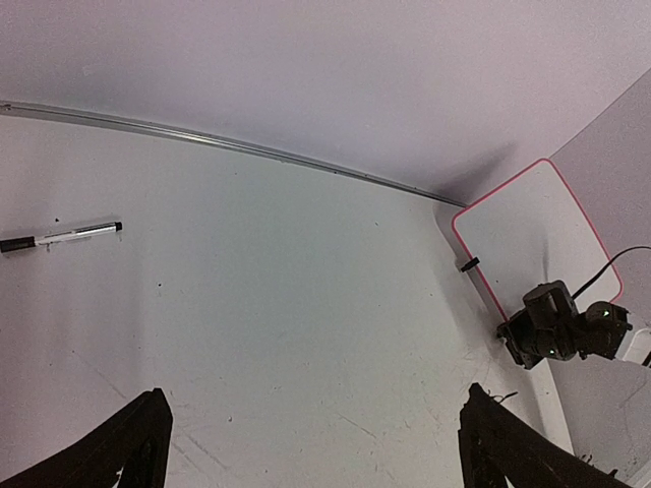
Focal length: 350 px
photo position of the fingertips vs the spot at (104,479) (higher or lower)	Higher.
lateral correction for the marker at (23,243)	11.8 in to the left.
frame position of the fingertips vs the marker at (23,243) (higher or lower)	Lower.
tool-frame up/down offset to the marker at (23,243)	1.3 in down.
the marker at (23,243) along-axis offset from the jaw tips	6.9 in.
